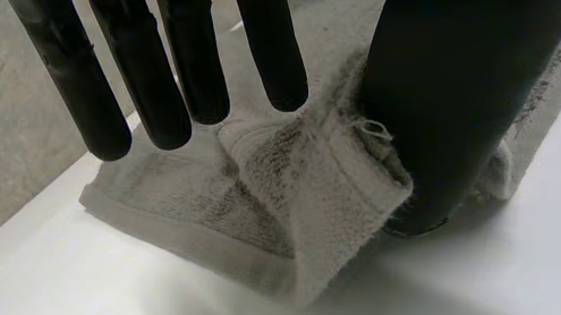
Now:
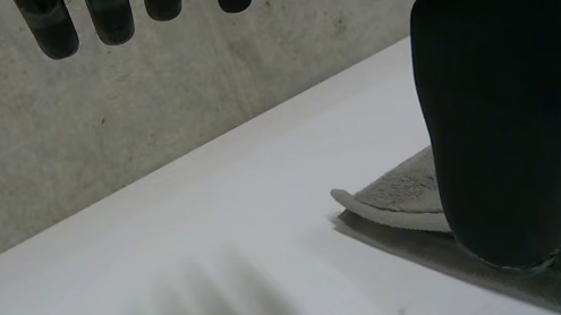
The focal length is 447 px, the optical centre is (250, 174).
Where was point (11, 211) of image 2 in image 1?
out of view
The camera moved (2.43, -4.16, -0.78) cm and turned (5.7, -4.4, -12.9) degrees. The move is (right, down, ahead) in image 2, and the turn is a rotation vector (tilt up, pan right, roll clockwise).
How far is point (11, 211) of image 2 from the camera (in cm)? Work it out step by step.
Same point in image 1: out of view, so can't triangulate
Depth ≈ 61.7 cm
